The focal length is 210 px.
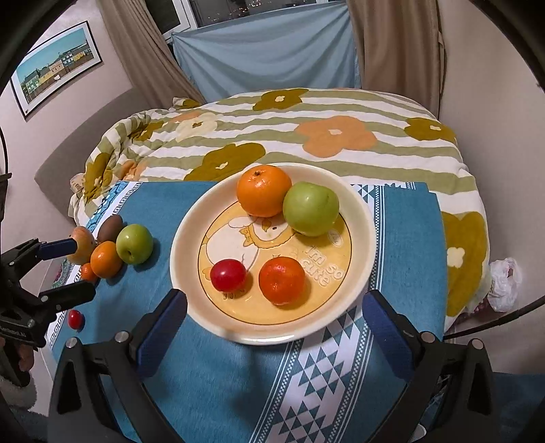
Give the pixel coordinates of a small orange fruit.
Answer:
(88, 271)

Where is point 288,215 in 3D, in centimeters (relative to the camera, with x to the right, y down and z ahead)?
(1.5, -1.6, 19.5)

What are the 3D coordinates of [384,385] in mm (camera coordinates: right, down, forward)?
(89, 121, 116)

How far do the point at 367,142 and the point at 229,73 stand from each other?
4.039 ft

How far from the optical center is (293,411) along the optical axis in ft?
0.403

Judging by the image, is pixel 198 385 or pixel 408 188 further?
pixel 408 188

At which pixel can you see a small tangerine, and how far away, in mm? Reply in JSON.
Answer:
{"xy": [281, 279], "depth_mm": 157}

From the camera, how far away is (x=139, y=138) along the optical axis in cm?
98.6

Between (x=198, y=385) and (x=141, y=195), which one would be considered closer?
(x=198, y=385)

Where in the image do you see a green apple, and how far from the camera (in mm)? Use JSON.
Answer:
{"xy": [311, 209], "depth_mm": 179}

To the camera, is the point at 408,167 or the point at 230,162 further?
the point at 230,162

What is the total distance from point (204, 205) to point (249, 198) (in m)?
0.065

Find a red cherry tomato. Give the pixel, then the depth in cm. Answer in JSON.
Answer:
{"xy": [228, 274], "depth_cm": 17.7}

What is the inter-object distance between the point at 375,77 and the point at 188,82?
135.1 cm

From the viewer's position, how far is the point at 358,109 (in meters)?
0.707

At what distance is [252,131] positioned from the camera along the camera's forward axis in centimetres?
76.8

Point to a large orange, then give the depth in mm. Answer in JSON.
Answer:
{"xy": [264, 190], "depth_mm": 204}

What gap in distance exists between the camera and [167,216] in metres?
0.294

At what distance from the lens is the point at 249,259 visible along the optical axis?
21.1cm

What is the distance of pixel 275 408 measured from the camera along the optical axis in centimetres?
12.7

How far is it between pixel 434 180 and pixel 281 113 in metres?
0.676

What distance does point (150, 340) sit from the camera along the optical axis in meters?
0.065
